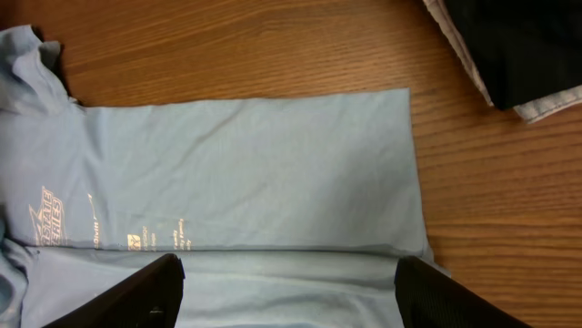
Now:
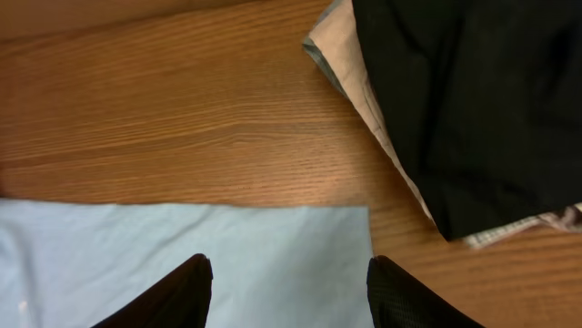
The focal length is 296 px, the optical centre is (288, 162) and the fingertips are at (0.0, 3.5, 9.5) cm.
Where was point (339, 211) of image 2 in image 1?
[377, 96]
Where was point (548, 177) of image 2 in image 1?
out of view
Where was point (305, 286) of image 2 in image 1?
[341, 173]
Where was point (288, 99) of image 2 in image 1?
out of view
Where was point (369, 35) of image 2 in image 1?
out of view
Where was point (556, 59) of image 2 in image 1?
out of view
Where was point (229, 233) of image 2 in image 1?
[263, 126]
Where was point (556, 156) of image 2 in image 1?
out of view
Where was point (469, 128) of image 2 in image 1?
out of view
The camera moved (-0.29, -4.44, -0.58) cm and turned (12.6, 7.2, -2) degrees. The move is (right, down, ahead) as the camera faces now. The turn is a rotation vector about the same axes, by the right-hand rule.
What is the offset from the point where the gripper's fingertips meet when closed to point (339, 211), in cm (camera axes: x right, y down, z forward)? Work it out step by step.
Match in image 1: (377, 96)
Lens distortion: small
Corrected for the turn = (377, 96) rotated by (-12.6, -7.2, 2) degrees = (337, 165)
Disparity in y = 165 - 211 = -46 px
Pixels from centre = 165 - 162 = 3 px
Depth = (focal length * move down - pixels from centre * move ahead) / disparity = (296 * (-4.44) - 3 * (-0.58)) / (-46) = (-1314.24 - (-1.74)) / (-46) = -1312.5 / (-46) = 28.5 cm
Right of the camera = (x - centre x) * depth / focal length = (339 - 288) * 28.5 / 296 = 4.9 cm
Down from the camera = (y - centre y) * depth / focal length = (211 - 162) * 28.5 / 296 = 4.7 cm
Offset = (right, down, depth) - fingertips = (4.9, 4.7, 28.5) - (0.0, 3.5, 9.5) = (4.9, 1.2, 19.0) cm
Between the fingers? no
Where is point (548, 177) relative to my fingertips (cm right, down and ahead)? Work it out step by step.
Match in image 1: out of view, so can't triangulate
Depth ≈ 15.8 cm
Right of the camera ≈ 14.1 cm
Down from the camera ≈ 0.8 cm
Offset = (right, down, depth) - fingertips = (14.1, 0.8, 15.8) - (0.0, 3.5, 9.5) = (14.1, -2.7, 6.3) cm
Between the fingers? no
